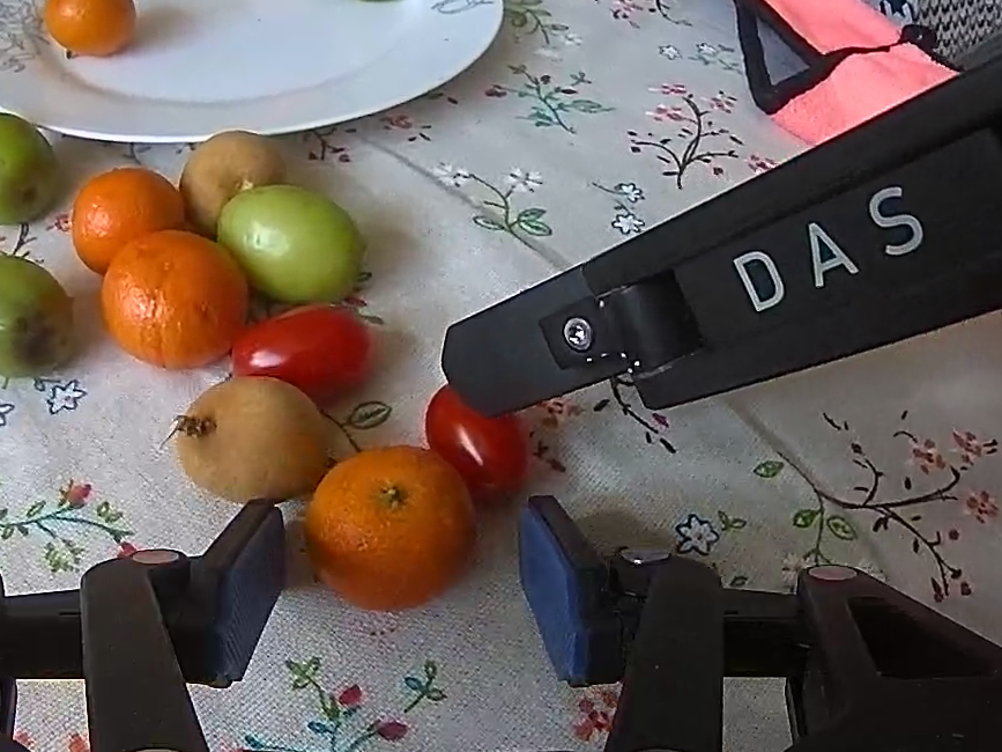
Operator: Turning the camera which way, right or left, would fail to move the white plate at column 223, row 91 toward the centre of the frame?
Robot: Right.
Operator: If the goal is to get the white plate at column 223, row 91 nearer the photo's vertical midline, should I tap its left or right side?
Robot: Left.
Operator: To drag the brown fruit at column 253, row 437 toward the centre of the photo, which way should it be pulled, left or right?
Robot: Right.
